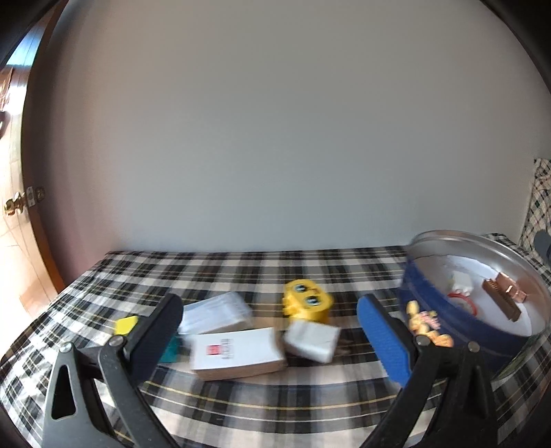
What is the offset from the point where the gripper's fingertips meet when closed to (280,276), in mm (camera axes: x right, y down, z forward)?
(17, 28, 186)

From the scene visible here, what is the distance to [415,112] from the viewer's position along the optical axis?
0.277 metres

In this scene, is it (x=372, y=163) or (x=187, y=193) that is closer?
(x=372, y=163)

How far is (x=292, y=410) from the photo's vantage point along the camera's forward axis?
12.7 cm

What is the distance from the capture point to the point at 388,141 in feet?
1.013

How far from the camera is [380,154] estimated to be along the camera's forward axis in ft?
1.052

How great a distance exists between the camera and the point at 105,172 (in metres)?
0.366

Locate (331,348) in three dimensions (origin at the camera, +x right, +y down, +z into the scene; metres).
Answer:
(0.056, 0.102, 0.164)

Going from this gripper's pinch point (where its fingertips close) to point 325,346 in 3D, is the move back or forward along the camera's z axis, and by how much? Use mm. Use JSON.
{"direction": "forward", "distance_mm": 36}

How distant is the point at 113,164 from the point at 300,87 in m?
0.418

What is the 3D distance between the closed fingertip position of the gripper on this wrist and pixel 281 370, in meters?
0.098

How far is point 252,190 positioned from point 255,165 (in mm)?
44

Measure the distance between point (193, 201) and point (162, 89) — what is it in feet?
0.791

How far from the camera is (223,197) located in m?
0.373

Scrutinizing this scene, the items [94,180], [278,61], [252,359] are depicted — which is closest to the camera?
[252,359]

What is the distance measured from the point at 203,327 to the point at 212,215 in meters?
0.236

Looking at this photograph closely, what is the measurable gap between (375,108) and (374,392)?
0.406 metres

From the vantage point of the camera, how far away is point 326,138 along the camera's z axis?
1.053 ft

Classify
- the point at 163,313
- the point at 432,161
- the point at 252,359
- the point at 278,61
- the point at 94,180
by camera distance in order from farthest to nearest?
1. the point at 94,180
2. the point at 432,161
3. the point at 278,61
4. the point at 252,359
5. the point at 163,313

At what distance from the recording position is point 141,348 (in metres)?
0.060

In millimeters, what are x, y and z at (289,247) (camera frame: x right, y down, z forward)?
(37, 22, 398)

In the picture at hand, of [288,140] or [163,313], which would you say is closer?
[163,313]

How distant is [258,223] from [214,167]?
13.1 centimetres

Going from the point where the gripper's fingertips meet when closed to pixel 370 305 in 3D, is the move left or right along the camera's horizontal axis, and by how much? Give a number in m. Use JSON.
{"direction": "right", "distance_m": 0.050}

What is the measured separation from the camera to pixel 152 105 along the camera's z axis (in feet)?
1.020

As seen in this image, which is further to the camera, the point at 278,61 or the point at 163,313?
the point at 278,61

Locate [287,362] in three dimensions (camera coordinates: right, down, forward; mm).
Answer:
(18, 121, 176)
